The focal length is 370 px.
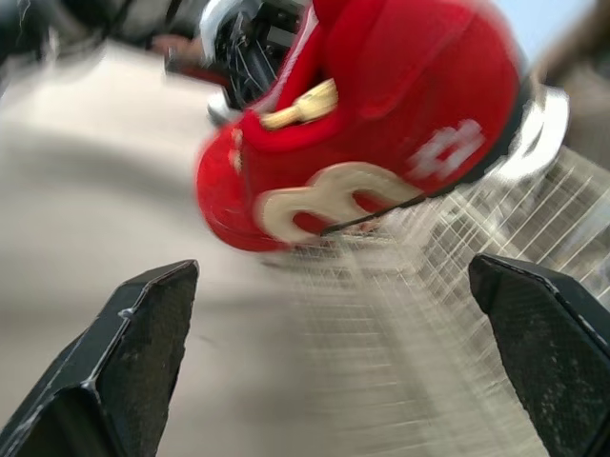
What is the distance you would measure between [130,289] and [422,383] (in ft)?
0.872

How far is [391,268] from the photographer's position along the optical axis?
37.1cm

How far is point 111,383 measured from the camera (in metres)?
0.058

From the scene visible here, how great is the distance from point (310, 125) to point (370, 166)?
0.020 metres

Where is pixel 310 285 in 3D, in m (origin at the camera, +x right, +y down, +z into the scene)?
(0.005, 0.048, 0.327)

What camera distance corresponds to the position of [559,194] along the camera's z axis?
0.236 m

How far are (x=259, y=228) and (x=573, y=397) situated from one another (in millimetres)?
113

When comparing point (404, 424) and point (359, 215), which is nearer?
point (359, 215)

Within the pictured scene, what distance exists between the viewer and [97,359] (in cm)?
5.8

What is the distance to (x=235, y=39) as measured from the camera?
0.628ft

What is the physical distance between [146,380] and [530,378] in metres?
0.076

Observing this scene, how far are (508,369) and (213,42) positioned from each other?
19.7cm

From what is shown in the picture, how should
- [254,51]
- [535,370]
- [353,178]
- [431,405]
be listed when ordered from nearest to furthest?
[535,370] → [353,178] → [254,51] → [431,405]

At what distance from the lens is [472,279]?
0.100 m

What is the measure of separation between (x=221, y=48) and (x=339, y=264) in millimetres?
216

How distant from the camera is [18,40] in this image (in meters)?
0.282

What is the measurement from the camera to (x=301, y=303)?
31.2 centimetres

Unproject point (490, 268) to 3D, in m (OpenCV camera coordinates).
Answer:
(0.046, 0.010, 0.092)

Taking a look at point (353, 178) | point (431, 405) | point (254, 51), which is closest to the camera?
point (353, 178)

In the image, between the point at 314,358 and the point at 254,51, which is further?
the point at 314,358

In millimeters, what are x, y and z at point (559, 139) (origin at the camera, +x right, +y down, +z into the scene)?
(152, -54, 219)

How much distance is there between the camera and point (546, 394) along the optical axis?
70 millimetres

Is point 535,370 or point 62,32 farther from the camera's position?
point 62,32
